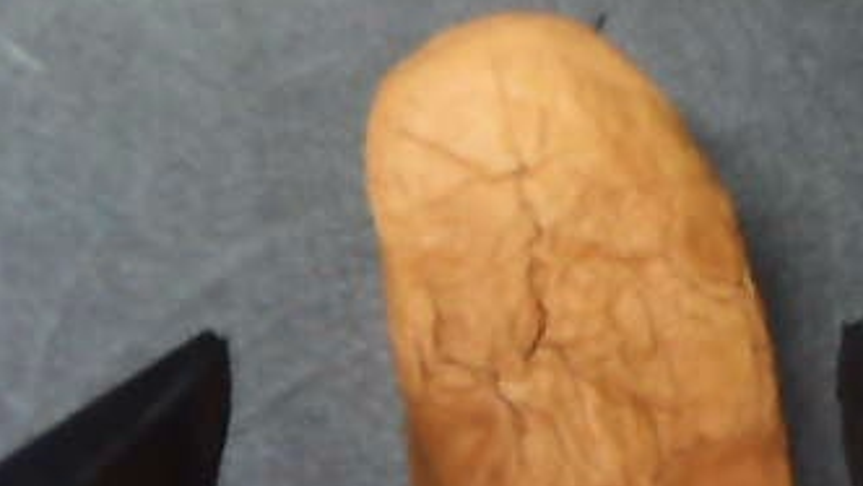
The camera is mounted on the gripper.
**Question:** What is the remaining forward travel for the fingers to reach the potato? Answer in cm. Format: JSON
**Answer:** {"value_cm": 2}

